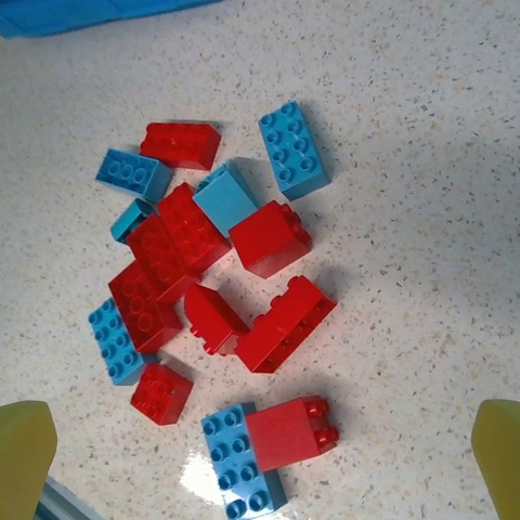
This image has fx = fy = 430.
### If the photo is trimmed a little at a time from the top, which of the blue brick at pixel column 250, row 492 or the light blue lego at pixel column 294, row 157 gets cut off first? Format: JSON
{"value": "the light blue lego"}

### After mirroring the image top-to-bottom, which would appear higher, the red lego at pixel column 270, row 238 or the blue brick at pixel column 250, row 492? Format: JSON
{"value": "the blue brick"}

